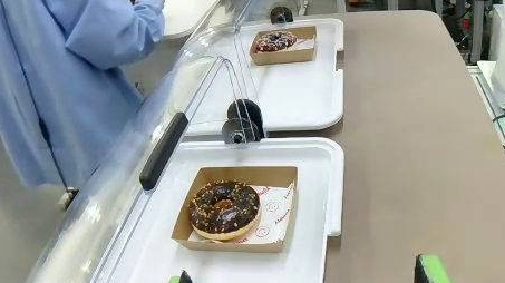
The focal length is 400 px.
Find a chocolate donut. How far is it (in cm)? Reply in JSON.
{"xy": [225, 208], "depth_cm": 51.3}
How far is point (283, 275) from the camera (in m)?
0.445
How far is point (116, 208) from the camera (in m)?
0.339
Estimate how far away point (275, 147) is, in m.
0.599
